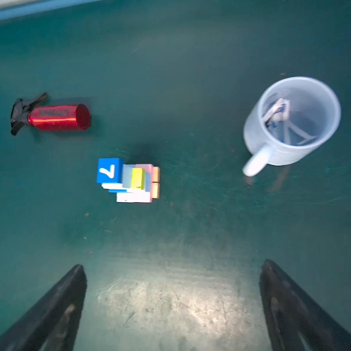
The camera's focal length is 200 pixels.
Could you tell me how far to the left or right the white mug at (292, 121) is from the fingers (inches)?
Right 8.0 in.
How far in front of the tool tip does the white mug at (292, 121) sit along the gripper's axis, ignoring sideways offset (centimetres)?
Roughly 24.5 cm.
